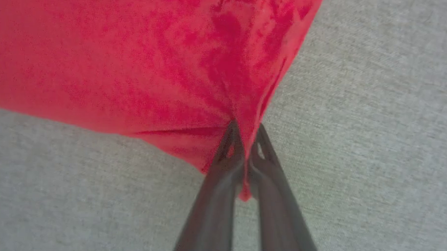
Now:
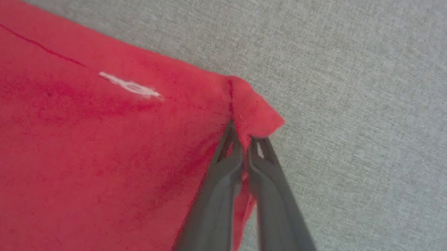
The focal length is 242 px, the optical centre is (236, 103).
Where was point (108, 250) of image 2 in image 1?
[214, 23]
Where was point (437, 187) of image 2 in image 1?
out of view
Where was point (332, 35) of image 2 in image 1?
out of view
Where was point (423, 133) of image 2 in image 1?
out of view
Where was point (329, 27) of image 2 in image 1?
out of view
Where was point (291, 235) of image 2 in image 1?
on the gripper
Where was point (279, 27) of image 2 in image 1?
out of view
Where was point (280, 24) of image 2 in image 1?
out of view
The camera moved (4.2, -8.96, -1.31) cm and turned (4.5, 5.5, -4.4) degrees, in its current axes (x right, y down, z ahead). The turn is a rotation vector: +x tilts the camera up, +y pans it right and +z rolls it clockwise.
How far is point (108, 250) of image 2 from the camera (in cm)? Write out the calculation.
Match in image 1: (214, 23)
Lens distortion: small
Corrected for the turn = (214, 23) rotated by (-4.5, -5.5, 4.4) degrees = (197, 40)
Disparity in y = 40 - 250 = -210 px
Pixels from centre = 40 - 103 = -63 px
Depth = (focal length * move down - pixels from centre * move ahead) / disparity = (242 * (-8.96) - (-63) * (-1.31)) / (-210) = (-2168.32 - 82.53) / (-210) = -2250.85 / (-210) = 10.7 cm
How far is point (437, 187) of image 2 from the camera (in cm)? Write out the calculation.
Match in image 1: out of view, so can't triangulate
Estimated depth ≈ 13.9 cm
